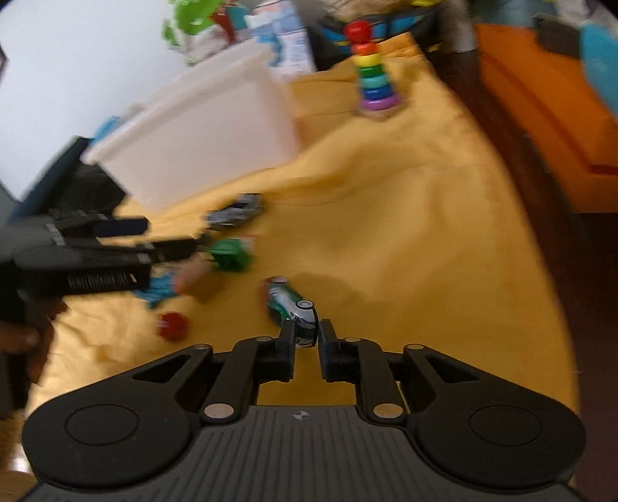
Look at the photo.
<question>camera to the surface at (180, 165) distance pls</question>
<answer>31.1 centimetres</answer>
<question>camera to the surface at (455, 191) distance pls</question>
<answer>20.6 centimetres</answer>
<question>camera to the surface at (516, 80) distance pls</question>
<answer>22.5 centimetres</answer>
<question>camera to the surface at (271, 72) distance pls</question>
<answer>25.3 centimetres</answer>
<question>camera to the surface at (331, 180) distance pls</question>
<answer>27.0 centimetres</answer>
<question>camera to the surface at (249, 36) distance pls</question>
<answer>50.7 centimetres</answer>
